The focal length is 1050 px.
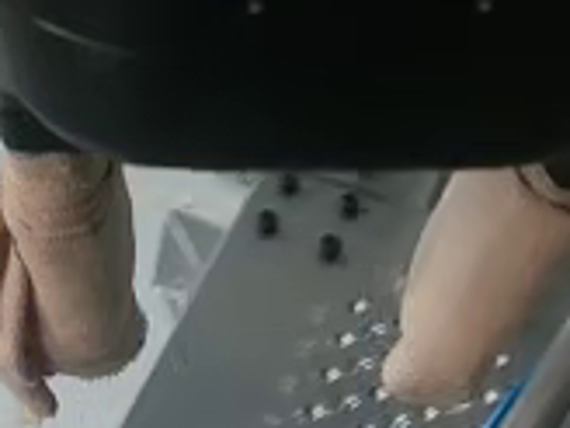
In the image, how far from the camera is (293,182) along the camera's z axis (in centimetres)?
48.5

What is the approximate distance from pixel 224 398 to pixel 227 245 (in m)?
0.08

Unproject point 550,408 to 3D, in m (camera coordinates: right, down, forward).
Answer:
(0.060, 0.044, 0.243)

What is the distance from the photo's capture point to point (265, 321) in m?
0.42

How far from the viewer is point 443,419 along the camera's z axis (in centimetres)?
40.6

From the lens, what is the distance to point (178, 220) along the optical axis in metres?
0.48

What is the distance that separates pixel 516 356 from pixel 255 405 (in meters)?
0.12

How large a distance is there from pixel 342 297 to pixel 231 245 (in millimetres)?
52

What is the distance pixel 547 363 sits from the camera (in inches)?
9.45

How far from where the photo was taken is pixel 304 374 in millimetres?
408

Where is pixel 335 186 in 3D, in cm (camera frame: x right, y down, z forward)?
(2.3, -1.3, 49.1)

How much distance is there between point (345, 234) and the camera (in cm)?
46.9

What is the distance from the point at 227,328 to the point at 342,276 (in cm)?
6.2

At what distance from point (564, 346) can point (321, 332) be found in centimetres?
19.7

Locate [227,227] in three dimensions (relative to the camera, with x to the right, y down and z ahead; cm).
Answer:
(-2.6, 0.6, 47.1)

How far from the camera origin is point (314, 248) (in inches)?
18.06

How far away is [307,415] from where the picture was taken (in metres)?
0.40
